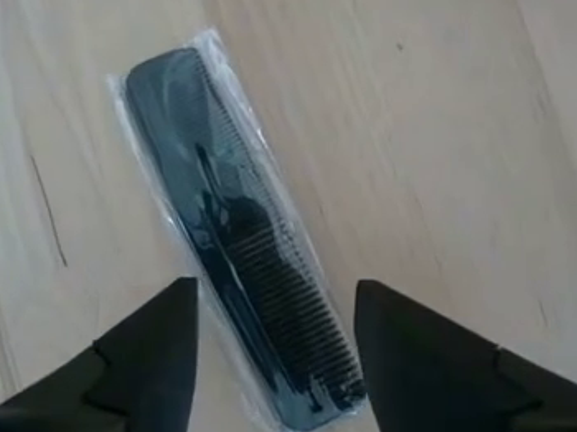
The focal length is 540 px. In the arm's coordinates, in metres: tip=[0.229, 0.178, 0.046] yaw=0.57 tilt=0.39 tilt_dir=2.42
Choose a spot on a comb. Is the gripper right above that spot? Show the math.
Comb: pixel (236, 228)
Going straight down, the gripper lands at: (286, 273)
Gap right in the image ≈ -0.015 m
Gap up in the image ≈ 0.013 m
Image right, in the arm's axes = (cos(yaw), sin(yaw)) = (cos(0.57), sin(0.57)) = (0.842, 0.540)
Image up, in the arm's axes = (-sin(yaw), cos(yaw)) = (-0.540, 0.842)
Move = gap right · image right + gap up · image up = -0.015 · (0.842, 0.540) + 0.013 · (-0.540, 0.842) = (-0.020, 0.003) m
Goal = tip + move = (0.229, 0.178) + (-0.020, 0.003) = (0.209, 0.181) m
Distance to move = √((-0.020)² + 0.003²) = 0.02022 m
Lined up (within 0.02 m)? 0.02022 ≥ 0.02, so no
